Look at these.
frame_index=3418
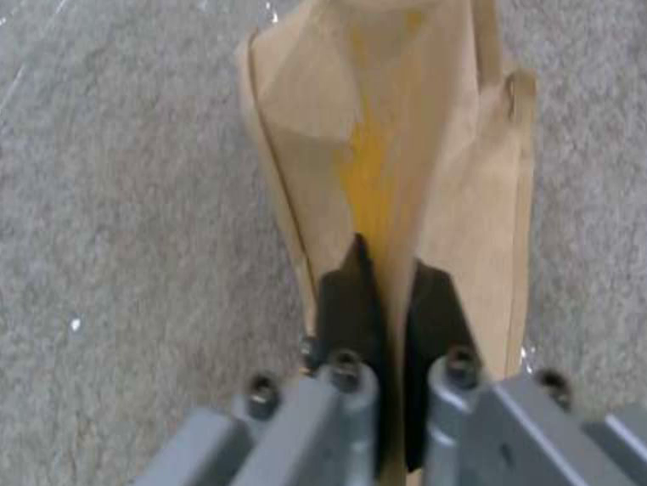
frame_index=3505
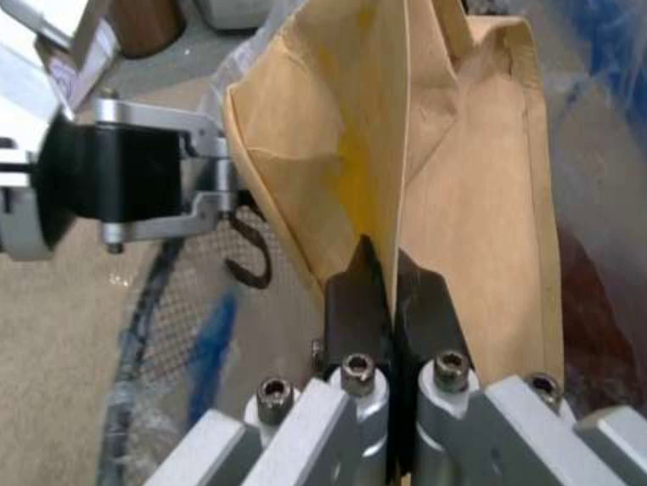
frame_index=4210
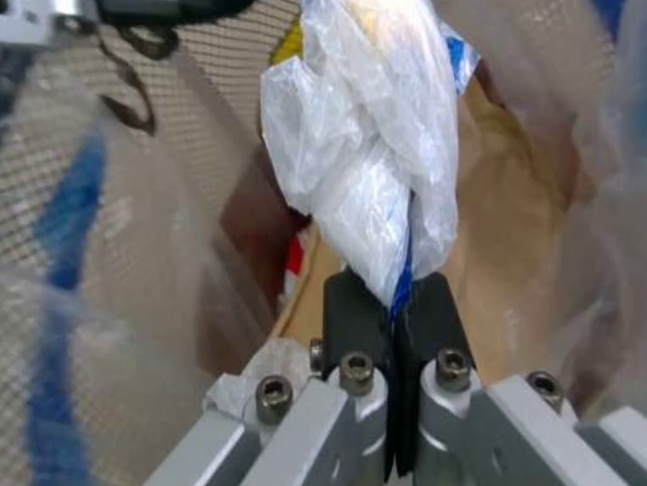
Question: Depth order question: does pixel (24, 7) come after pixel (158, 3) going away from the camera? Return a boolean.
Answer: False

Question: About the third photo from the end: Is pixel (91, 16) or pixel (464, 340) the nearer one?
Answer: Pixel (464, 340) is in front.

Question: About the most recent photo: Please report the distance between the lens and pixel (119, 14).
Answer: Looks like 6.3 inches.

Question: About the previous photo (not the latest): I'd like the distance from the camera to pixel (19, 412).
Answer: Pixel (19, 412) sits about 28.2 inches away.

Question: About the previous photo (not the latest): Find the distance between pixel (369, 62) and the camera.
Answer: Around 5.4 inches.

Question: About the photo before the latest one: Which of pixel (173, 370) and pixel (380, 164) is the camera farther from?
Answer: Pixel (173, 370) is further.

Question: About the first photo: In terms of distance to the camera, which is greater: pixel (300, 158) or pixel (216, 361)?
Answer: My answer is pixel (216, 361).

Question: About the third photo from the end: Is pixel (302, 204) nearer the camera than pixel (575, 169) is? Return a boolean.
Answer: True

